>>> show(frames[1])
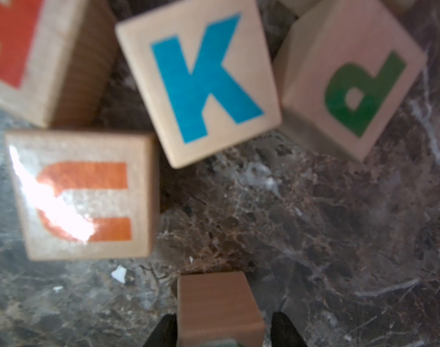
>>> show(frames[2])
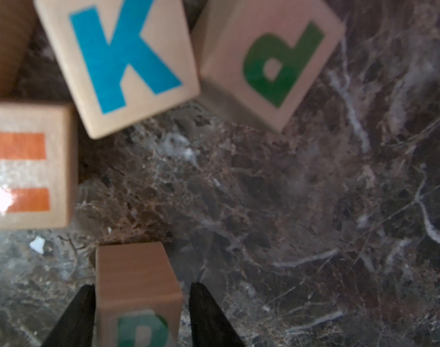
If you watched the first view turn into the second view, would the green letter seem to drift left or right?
Left

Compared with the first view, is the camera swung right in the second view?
Yes

